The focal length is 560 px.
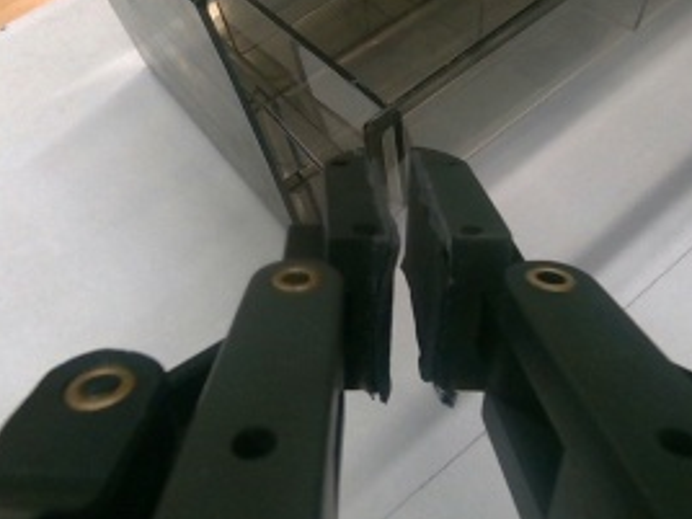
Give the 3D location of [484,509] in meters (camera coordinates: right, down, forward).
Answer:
(0.037, 0.067, 0.149)

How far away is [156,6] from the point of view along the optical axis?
0.145 metres

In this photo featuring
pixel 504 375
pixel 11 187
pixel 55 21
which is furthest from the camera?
pixel 55 21

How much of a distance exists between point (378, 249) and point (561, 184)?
0.130 metres

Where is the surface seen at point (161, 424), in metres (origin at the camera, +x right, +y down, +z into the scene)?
(-0.021, 0.019, 0.065)

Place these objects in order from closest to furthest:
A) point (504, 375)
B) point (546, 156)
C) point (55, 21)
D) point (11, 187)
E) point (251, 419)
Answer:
point (251, 419) < point (504, 375) < point (546, 156) < point (11, 187) < point (55, 21)

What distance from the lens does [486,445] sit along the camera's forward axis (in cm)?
15.7

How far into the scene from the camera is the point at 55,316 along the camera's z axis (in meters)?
0.195

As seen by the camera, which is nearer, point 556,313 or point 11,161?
point 556,313

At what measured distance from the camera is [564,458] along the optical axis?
6.4cm

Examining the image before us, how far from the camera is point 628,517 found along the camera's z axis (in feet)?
0.166

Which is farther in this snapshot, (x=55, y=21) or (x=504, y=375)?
(x=55, y=21)

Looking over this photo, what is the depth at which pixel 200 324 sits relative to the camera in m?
0.187

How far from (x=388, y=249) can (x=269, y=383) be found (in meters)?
0.033

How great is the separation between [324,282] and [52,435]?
0.125 ft

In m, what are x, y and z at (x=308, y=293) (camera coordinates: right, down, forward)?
(-0.005, 0.005, 0.078)

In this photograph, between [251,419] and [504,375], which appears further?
[504,375]

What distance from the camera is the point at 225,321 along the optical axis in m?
0.186

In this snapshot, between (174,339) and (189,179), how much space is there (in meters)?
0.066

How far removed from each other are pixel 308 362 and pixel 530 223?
14.2 cm

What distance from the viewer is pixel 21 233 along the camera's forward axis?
0.706 ft

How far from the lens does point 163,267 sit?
7.83 inches

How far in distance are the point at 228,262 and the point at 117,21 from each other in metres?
0.156
